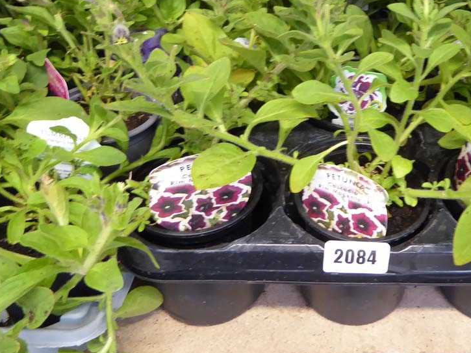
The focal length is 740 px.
For the log: distance between the point at x=185, y=224 and the black plastic plant pot at x=214, y=231? Say it as you would aloud.
twenty-six millimetres

How far does the camera sit from the point at x=241, y=220? Say it as you would aloud.
six hundred sixty-five millimetres

How far from the camera would you say the white plant label at x=63, y=138 is? Say it as you would aloud.
six hundred forty-five millimetres

What's the straight distance from the plant label tag at x=346, y=203 over to the white plant label at x=63, y=138? Say it as you would aloud.
two hundred fifty-three millimetres

How far away from the viewer does the point at x=239, y=220 sit? Say it as you would aloud.
six hundred fifty-eight millimetres

